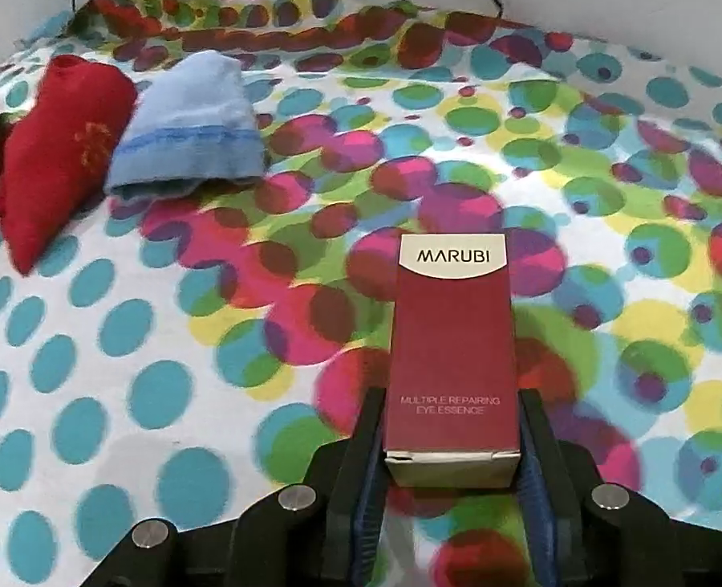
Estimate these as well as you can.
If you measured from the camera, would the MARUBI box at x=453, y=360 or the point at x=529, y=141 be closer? MARUBI box at x=453, y=360
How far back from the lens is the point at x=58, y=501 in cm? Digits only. 12.8
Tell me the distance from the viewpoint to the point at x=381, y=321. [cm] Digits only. 15.0
